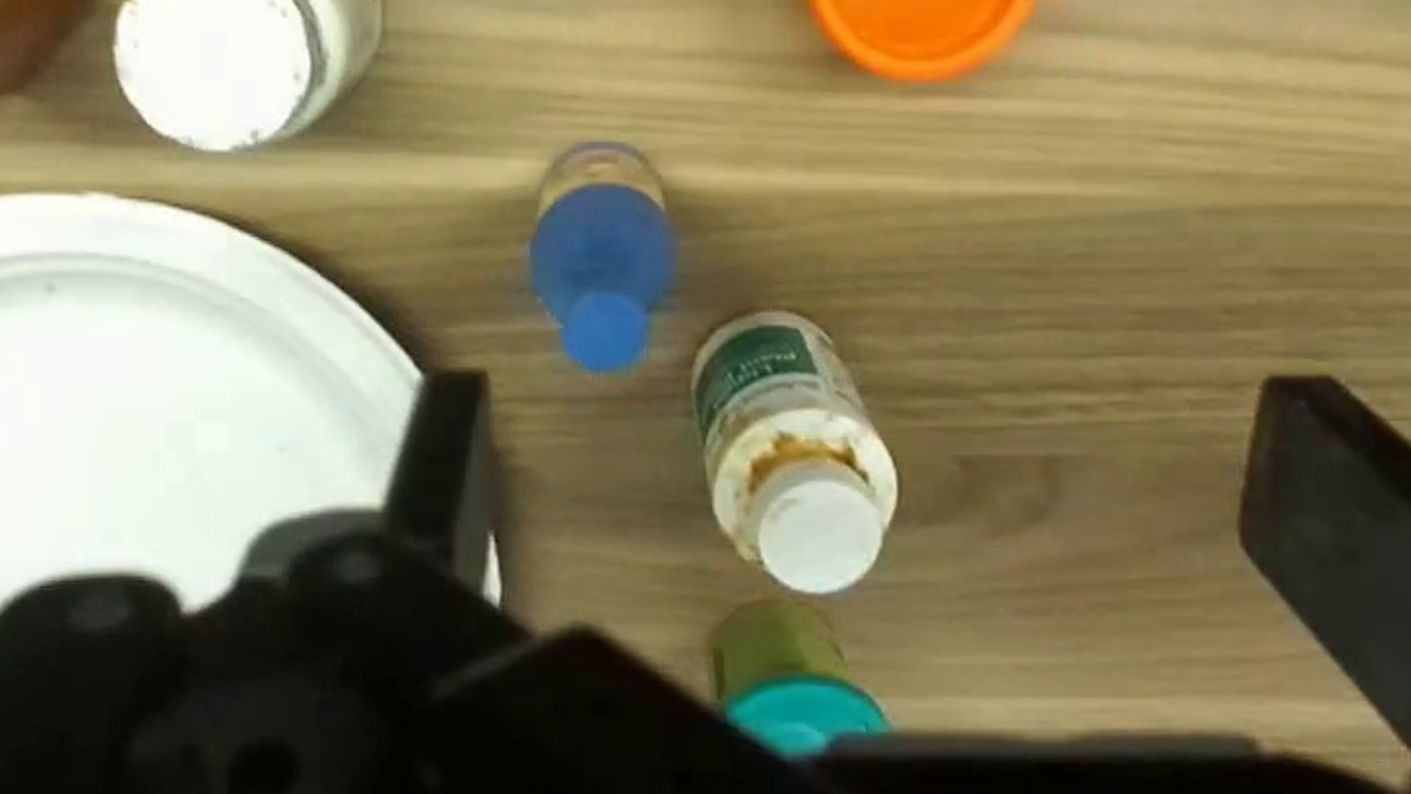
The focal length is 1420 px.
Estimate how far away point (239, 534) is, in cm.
40.2
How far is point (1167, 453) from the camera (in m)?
0.400
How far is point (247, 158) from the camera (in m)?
0.377
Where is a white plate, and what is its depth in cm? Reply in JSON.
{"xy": [61, 387], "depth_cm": 39.0}
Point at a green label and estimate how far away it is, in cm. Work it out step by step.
Position in the image: (767, 352)
Endpoints: (696, 404), (805, 341)
Span in pixels = √((805 - 696)² + (404 - 341)²) = 126 px
Real span ≈ 3.2 cm
Distance = focal length × real span / span in pixels = 1420 × 3.2 / 126 = 36.1 cm
